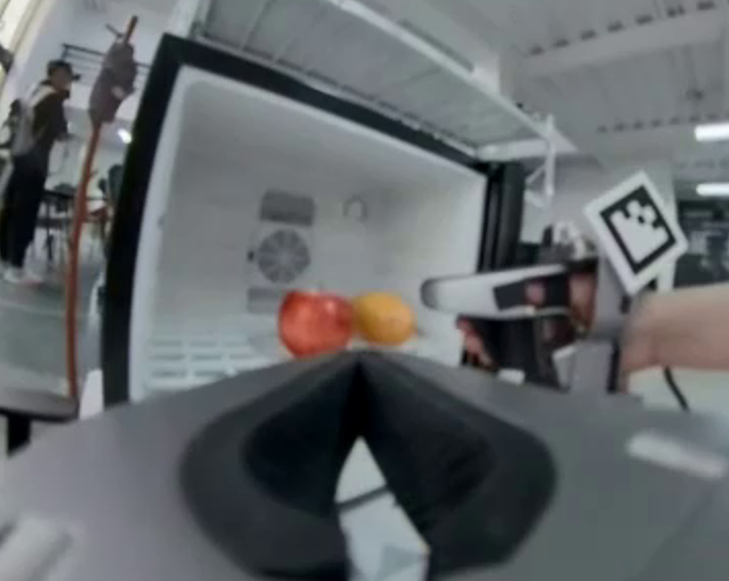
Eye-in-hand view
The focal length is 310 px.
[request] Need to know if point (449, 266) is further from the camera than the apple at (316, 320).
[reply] Yes
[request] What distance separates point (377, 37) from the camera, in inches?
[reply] 33.1 inches
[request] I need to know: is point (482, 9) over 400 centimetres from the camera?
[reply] No
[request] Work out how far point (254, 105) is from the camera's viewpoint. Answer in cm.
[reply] 20.7 centimetres
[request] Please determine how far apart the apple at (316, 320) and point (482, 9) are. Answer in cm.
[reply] 255.6 centimetres
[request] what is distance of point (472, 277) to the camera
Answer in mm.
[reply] 201 millimetres
